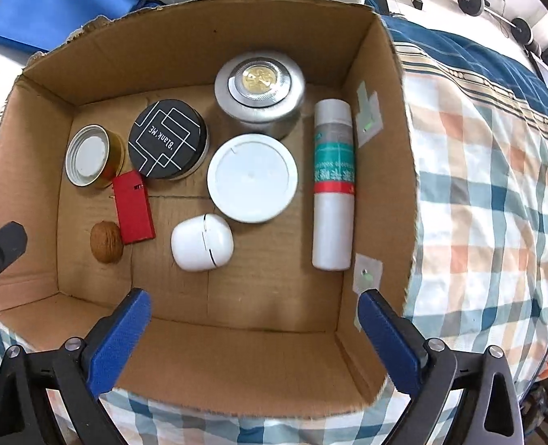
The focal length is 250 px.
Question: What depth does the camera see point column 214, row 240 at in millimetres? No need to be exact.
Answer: ~186 millimetres.

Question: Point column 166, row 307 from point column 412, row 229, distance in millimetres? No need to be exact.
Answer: ~208 millimetres.

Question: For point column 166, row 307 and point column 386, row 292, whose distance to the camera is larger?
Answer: Point column 166, row 307.

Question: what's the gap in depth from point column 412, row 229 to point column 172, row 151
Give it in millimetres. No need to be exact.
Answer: ~75 millimetres.

